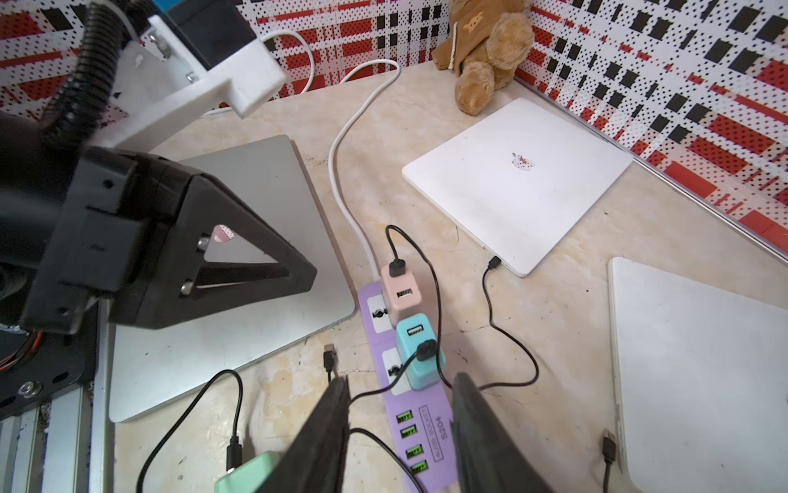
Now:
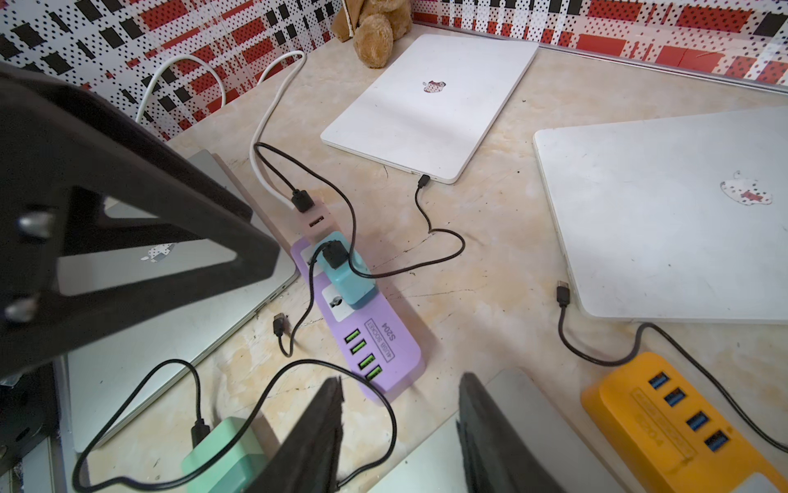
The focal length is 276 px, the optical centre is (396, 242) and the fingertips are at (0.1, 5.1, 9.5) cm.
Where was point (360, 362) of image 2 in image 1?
[407, 449]
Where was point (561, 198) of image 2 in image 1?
[627, 343]
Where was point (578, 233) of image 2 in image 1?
[638, 390]
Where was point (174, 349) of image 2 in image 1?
[222, 347]
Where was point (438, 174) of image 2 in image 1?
[511, 263]
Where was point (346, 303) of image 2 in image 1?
[408, 382]
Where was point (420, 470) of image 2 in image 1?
out of view
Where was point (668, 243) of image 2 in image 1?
[728, 442]
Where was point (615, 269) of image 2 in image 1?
[669, 447]
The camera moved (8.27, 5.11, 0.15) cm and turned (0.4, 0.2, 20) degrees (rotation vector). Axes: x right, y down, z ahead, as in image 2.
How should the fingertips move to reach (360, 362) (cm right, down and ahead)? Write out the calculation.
In image 1: (407, 449)
Lens distortion: small
With the camera's turn undone = (407, 449) rotated by (-0.4, -0.2, -20) degrees = (477, 436)
Parallax in x = 477 - 360 = 117 px
Pixels from centre = 477 - 396 = 81 px
Depth = (focal length * move right - pixels from centre * move ahead) / parallax = (276 * 8.27 - 81 * 0.15) / 117 = (2282.52 - 12.15) / 117 = 2270.37 / 117 = 19.4 cm
Right of the camera ~ -2.6 cm
Down from the camera ~ 7.8 cm
From the fingertips = (right, down, depth) - fingertips = (-2.6, 7.8, 19.4) - (0.1, 5.1, 9.5) = (-2.7, 2.7, 9.9) cm
Between the fingers? no
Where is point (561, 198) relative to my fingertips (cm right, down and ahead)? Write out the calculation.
In image 1: (627, 343)
Lens distortion: small
With the camera's turn undone = (627, 343) rotated by (-0.4, -0.2, -20) degrees = (647, 260)
Parallax in x = 647 - 561 = 86 px
Pixels from centre = 647 - 396 = 251 px
Depth = (focal length * move right - pixels from centre * move ahead) / parallax = (276 * 8.27 - 251 * 0.15) / 86 = (2282.52 - 37.65) / 86 = 2244.87 / 86 = 26.1 cm
Right of the camera ~ 15.6 cm
Down from the camera ~ -3.8 cm
From the fingertips = (right, down, depth) - fingertips = (15.6, -3.8, 26.1) - (0.1, 5.1, 9.5) = (15.5, -8.9, 16.6) cm
Between the fingers? no
